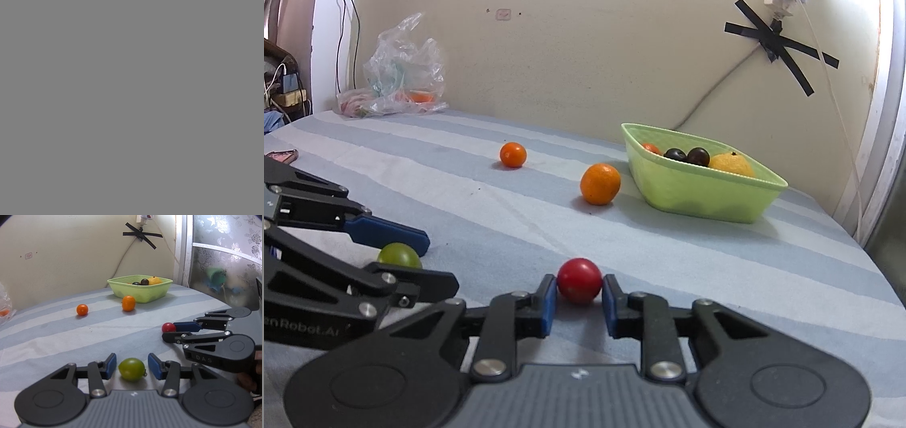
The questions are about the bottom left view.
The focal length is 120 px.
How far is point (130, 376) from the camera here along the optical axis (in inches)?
4.91

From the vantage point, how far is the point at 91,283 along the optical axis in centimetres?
48.3

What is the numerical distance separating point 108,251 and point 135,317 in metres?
0.369

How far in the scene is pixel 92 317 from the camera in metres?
0.265

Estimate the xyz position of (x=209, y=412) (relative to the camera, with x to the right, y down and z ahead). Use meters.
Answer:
(0.035, 0.039, 0.038)

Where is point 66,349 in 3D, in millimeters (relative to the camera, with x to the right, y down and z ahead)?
(-109, 36, 176)

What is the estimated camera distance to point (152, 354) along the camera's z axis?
0.140 meters

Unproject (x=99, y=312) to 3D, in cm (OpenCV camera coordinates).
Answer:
(-8.3, -3.7, 28.5)

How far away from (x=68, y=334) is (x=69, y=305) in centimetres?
16.9

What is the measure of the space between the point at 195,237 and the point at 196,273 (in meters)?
0.229

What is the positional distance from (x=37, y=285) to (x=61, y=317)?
0.274m

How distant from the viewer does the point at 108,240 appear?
0.415m

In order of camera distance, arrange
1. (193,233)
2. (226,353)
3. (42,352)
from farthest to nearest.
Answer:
(193,233) → (42,352) → (226,353)

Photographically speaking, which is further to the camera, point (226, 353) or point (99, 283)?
point (99, 283)

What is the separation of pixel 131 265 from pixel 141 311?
1.173 feet

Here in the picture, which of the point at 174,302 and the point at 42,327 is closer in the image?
the point at 42,327

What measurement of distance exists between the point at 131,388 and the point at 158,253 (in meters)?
0.649

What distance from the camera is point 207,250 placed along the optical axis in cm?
45.8

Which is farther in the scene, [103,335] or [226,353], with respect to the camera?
[103,335]

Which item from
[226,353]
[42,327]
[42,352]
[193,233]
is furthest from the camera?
[193,233]

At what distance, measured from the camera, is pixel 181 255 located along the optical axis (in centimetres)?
58.1

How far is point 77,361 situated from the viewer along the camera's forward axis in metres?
0.158

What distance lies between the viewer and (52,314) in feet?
0.939
